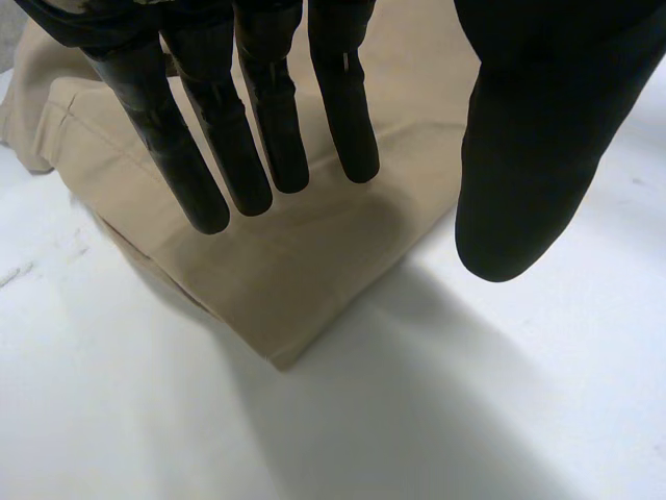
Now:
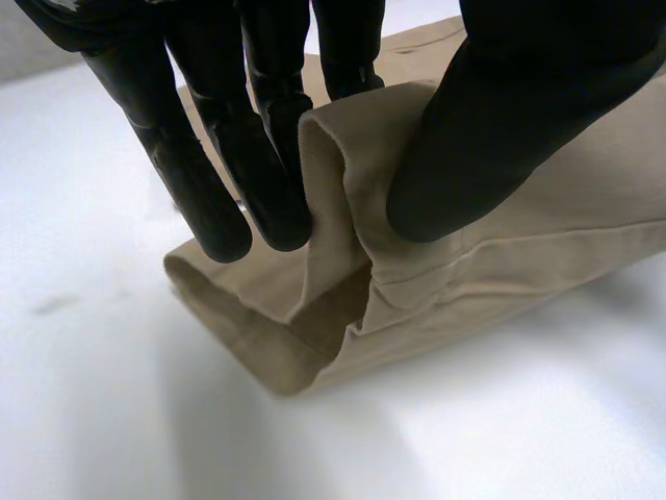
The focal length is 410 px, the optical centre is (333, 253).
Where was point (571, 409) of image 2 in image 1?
[634, 290]
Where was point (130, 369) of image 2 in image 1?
[89, 328]
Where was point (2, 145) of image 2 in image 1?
out of view
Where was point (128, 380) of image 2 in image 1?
[87, 341]
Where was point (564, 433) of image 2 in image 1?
[627, 321]
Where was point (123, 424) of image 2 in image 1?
[83, 389]
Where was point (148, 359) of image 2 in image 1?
[108, 315]
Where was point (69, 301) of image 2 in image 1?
[28, 270]
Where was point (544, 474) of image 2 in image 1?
[606, 375]
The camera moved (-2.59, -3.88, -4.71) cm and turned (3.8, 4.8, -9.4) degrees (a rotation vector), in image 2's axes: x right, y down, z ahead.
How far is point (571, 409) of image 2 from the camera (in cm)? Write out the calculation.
Match in image 1: (634, 290)
Lens distortion: small
Without the rotation = (634, 290) rotated by (-3.8, -4.8, 9.4) degrees = (576, 359)
Shift in y = 359 - 409 = -50 px
Pixels from centre = 359 - 253 = 106 px
Depth = (focal length × move down - pixels from centre × move ahead) / shift = (410 × (-3.88) - 106 × (-4.71)) / (-50) = (-1590.8 - (-499.26)) / (-50) = -1091.54 / (-50) = 21.8 cm
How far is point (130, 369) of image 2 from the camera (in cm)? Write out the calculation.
Match in image 1: (89, 328)
Lens distortion: small
Without the rotation = (89, 328) rotated by (-3.8, -4.8, 9.4) degrees = (25, 315)
Shift in x = 25 - 130 = -105 px
Pixels from centre = 25 - 333 = -308 px
Depth = (focal length × move right - pixels from centre × move ahead) / shift = (410 × (-2.59) - (-308) × (-4.71)) / (-105) = (-1061.9 - 1450.68) / (-105) = -2512.58 / (-105) = 23.9 cm
